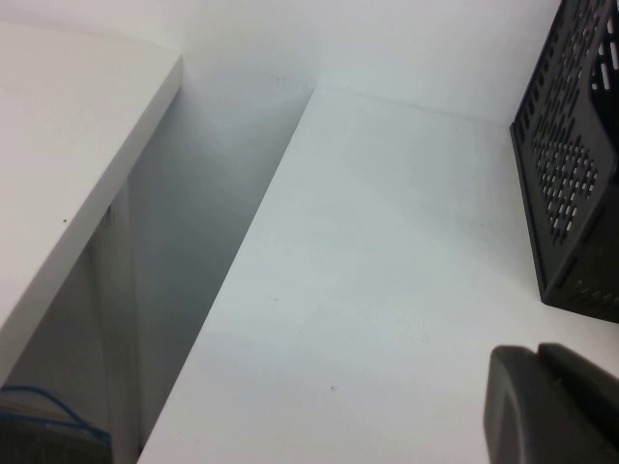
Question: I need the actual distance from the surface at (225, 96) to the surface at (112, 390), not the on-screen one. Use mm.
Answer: 459

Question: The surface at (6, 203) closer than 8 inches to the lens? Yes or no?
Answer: no

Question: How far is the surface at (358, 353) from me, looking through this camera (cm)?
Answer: 32.0

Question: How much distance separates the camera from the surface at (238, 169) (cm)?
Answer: 65.8

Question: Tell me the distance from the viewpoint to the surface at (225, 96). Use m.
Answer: 0.610

